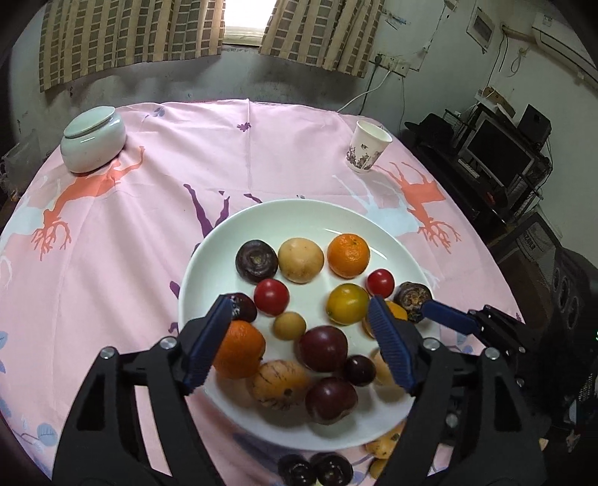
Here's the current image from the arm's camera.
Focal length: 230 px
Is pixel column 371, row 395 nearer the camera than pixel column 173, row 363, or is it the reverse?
Pixel column 173, row 363.
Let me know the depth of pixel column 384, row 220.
About 333 mm.
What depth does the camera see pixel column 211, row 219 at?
About 258 mm.
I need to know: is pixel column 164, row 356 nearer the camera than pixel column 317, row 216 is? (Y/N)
Y.
